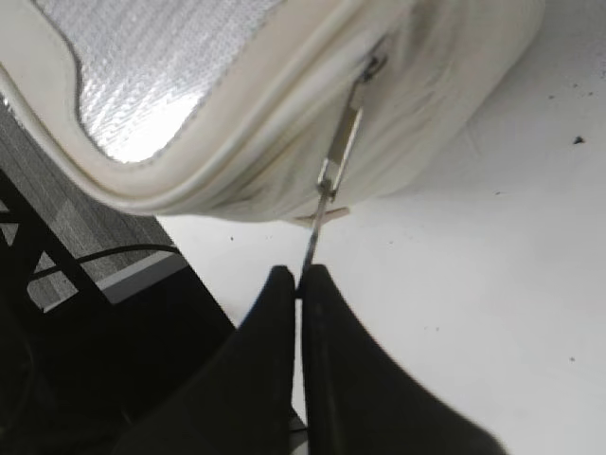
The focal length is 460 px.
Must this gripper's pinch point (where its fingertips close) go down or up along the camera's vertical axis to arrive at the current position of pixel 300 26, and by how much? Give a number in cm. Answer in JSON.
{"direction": "up", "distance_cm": 6.1}

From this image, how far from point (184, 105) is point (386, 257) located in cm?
14.3

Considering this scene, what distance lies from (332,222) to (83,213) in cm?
164.8

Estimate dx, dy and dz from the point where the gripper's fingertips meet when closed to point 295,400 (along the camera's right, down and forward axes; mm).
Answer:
(-4, 76, 128)

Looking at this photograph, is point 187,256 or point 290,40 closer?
point 290,40

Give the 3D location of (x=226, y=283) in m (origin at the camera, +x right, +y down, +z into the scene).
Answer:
(-0.046, 0.043, 0.270)

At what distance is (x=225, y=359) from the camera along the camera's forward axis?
0.079m

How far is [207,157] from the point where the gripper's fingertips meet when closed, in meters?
0.047

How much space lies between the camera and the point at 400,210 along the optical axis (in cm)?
21.6

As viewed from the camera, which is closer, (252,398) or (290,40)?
(252,398)

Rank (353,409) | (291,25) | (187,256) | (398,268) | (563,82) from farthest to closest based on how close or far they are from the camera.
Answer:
(187,256) > (398,268) > (563,82) > (291,25) > (353,409)

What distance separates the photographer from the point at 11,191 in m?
0.541

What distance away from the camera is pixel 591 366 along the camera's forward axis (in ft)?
0.595

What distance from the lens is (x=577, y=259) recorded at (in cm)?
18.2

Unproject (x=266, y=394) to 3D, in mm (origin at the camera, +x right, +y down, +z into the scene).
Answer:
(-6, 27, 68)

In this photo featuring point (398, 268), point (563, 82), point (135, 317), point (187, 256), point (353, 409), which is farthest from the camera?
point (135, 317)

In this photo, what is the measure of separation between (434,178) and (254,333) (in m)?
0.143

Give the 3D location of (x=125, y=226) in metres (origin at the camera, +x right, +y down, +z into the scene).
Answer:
(-0.603, 0.053, 1.567)

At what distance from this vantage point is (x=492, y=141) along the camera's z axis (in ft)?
0.638

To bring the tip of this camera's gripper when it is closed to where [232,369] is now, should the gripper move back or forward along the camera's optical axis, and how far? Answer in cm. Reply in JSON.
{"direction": "back", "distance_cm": 4.5}

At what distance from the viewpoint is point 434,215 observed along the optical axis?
0.208 meters

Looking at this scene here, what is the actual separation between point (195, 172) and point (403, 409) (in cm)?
6.2

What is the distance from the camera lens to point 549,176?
185mm

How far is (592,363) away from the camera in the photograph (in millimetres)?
181

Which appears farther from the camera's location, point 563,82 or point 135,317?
point 135,317

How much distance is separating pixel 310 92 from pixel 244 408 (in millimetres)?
58

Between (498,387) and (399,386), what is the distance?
153mm
